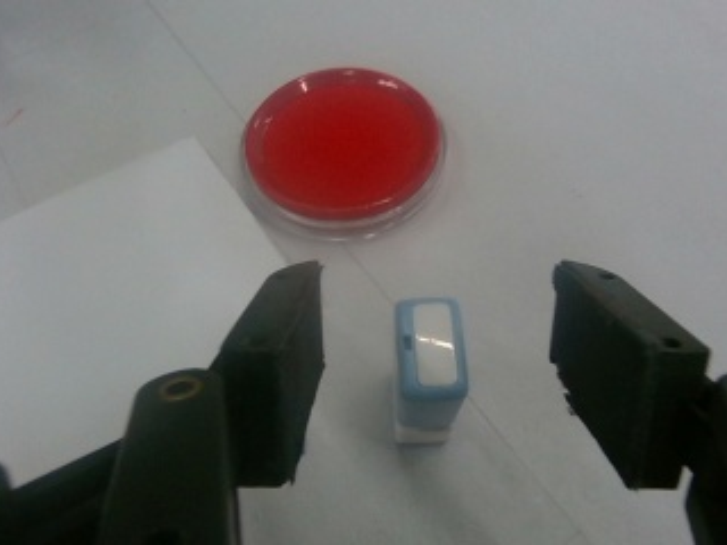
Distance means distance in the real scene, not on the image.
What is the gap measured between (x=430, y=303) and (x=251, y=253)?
98mm

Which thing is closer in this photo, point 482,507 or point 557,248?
point 482,507

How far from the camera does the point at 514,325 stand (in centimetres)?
16.5

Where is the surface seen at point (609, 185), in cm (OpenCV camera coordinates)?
(9.8, -3.5, 19.0)

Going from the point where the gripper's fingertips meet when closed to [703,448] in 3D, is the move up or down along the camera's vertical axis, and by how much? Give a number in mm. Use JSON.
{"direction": "down", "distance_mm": 17}

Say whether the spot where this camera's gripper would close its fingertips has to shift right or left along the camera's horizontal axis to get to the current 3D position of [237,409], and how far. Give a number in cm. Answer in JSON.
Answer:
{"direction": "left", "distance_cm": 3.4}

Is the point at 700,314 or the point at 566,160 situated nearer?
the point at 700,314

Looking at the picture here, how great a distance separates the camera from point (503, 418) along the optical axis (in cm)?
15.1

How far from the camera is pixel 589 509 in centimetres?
13.7

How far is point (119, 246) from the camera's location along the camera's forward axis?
0.191 metres

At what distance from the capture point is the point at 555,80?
8.63 inches

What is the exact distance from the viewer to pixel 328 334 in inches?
6.62

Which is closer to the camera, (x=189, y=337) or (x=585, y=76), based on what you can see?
(x=189, y=337)

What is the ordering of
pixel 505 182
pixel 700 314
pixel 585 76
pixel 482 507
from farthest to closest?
pixel 585 76, pixel 505 182, pixel 700 314, pixel 482 507

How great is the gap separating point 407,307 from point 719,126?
0.604 feet

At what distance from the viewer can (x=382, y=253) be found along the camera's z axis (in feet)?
0.596

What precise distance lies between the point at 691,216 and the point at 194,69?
0.739 ft

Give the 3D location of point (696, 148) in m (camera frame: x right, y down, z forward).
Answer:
(0.138, -0.052, 0.196)

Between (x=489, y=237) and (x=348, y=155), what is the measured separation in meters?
0.062

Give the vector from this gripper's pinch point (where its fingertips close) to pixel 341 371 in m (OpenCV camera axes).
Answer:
(-0.023, 0.024, 0.050)

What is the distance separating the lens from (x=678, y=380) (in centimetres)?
6.9

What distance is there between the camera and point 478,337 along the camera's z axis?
0.164 meters

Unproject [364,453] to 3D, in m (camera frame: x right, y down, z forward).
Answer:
(0.001, 0.055, 0.149)

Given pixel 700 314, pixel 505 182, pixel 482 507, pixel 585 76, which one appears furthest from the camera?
pixel 585 76

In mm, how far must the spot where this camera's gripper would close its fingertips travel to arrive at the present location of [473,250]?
75

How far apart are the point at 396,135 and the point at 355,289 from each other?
64mm

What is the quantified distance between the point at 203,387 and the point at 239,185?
14.4cm
